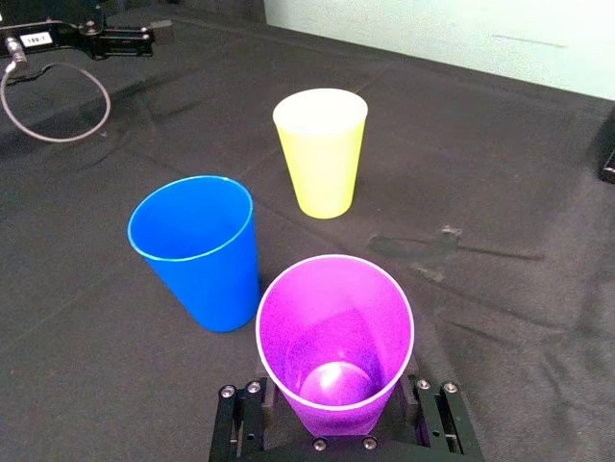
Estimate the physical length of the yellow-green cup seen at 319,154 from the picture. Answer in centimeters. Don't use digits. Nine centimetres.
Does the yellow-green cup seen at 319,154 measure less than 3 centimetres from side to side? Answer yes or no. No.
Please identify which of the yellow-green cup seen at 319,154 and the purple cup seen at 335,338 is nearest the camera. The purple cup.
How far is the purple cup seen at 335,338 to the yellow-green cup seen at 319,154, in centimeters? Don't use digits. Twelve centimetres.
